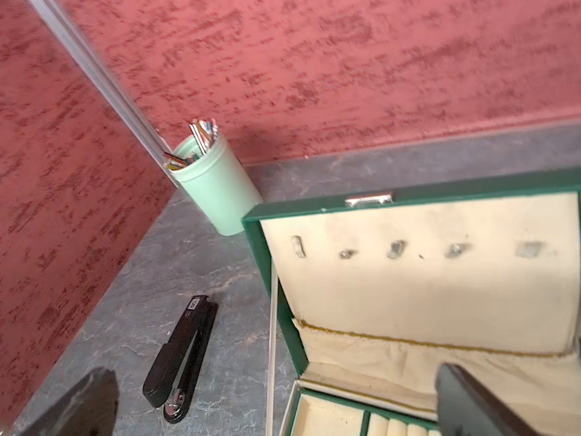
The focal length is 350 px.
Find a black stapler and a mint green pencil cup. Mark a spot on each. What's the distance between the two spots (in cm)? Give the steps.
Black stapler: pixel (182, 352), depth ≈ 45.9 cm
Mint green pencil cup: pixel (212, 180), depth ≈ 57.1 cm
Offset in the image plane ≈ 21.7 cm
Depth offset = 57.1 − 45.9 = 11.2 cm
Straight-line distance = √(offset in the image plane² + depth offset²) = √(21.7² + 11.2²) = 24.4 cm
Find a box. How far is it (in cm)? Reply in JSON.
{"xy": [422, 277], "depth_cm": 26.0}
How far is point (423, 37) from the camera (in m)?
0.490
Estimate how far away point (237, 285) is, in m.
0.548
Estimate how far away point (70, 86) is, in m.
0.741
